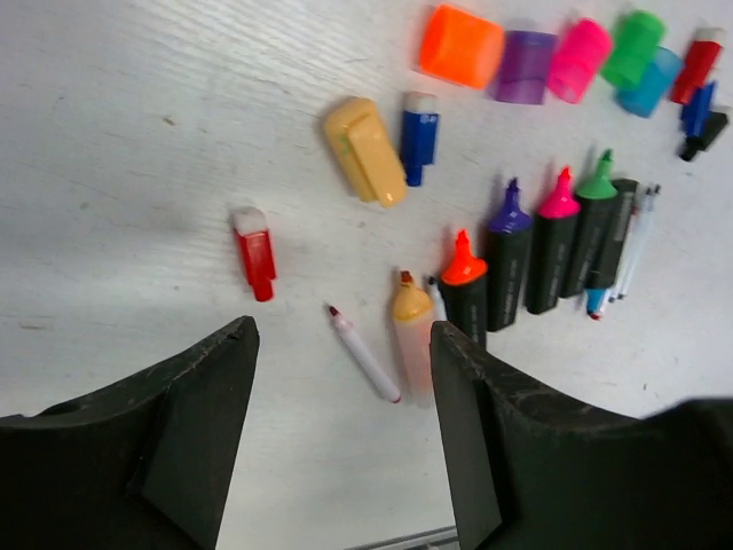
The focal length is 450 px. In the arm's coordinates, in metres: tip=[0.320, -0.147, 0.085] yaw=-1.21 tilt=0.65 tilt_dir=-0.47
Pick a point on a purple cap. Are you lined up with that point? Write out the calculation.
Purple cap: at (528, 54)
Going straight down, the gripper lands at: (278, 262)
Gap right in the image ~ 0.121 m
Gap up in the image ~ 0.083 m
Image right, in the arm's axes = (cos(yaw), sin(yaw)) = (cos(-1.21), sin(-1.21)) = (0.353, -0.936)
Image up, in the arm's axes = (-sin(yaw), cos(yaw)) = (0.936, 0.353)
Move = gap right * image right + gap up * image up = 0.121 * (0.353, -0.936) + 0.083 * (0.936, 0.353) = (0.120, -0.084) m
Goal = tip + move = (0.320, -0.147) + (0.120, -0.084) = (0.440, -0.231) m
Length of the move = sqrt(0.120**2 + (-0.084)**2) = 0.146 m
Lined up (within 0.02 m)? 0.146 >= 0.02, so no
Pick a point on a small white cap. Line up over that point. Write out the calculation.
Small white cap: at (418, 102)
Going straight down, the gripper lands at: (278, 262)
Gap right in the image ~ 0.065 m
Gap up in the image ~ 0.064 m
Image right, in the arm's axes = (cos(yaw), sin(yaw)) = (cos(-1.21), sin(-1.21)) = (0.353, -0.936)
Image up, in the arm's axes = (-sin(yaw), cos(yaw)) = (0.936, 0.353)
Move = gap right * image right + gap up * image up = 0.065 * (0.353, -0.936) + 0.064 * (0.936, 0.353) = (0.083, -0.038) m
Goal = tip + move = (0.320, -0.147) + (0.083, -0.038) = (0.403, -0.185) m
Length of the move = sqrt(0.083**2 + (-0.038)**2) = 0.091 m
Lined up before the move (within 0.02 m)? 0.091 >= 0.02, so no
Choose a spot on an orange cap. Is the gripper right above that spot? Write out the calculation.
Orange cap: at (462, 52)
Going straight down, the gripper lands at: (278, 262)
Gap right in the image ~ 0.083 m
Gap up in the image ~ 0.083 m
Image right, in the arm's axes = (cos(yaw), sin(yaw)) = (cos(-1.21), sin(-1.21)) = (0.353, -0.936)
Image up, in the arm's axes = (-sin(yaw), cos(yaw)) = (0.936, 0.353)
Move = gap right * image right + gap up * image up = 0.083 * (0.353, -0.936) + 0.083 * (0.936, 0.353) = (0.107, -0.048) m
Goal = tip + move = (0.320, -0.147) + (0.107, -0.048) = (0.427, -0.195) m
Length of the move = sqrt(0.107**2 + (-0.048)**2) = 0.117 m
Lined up (within 0.02 m)? 0.117 >= 0.02, so no
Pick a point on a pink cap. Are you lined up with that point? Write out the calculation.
Pink cap: at (586, 46)
Going straight down, the gripper lands at: (278, 262)
Gap right in the image ~ 0.159 m
Gap up in the image ~ 0.087 m
Image right, in the arm's axes = (cos(yaw), sin(yaw)) = (cos(-1.21), sin(-1.21)) = (0.353, -0.936)
Image up, in the arm's axes = (-sin(yaw), cos(yaw)) = (0.936, 0.353)
Move = gap right * image right + gap up * image up = 0.159 * (0.353, -0.936) + 0.087 * (0.936, 0.353) = (0.138, -0.118) m
Goal = tip + move = (0.320, -0.147) + (0.138, -0.118) = (0.458, -0.265) m
Length of the move = sqrt(0.138**2 + (-0.118)**2) = 0.182 m
Lined up (within 0.02 m)? 0.182 >= 0.02, so no
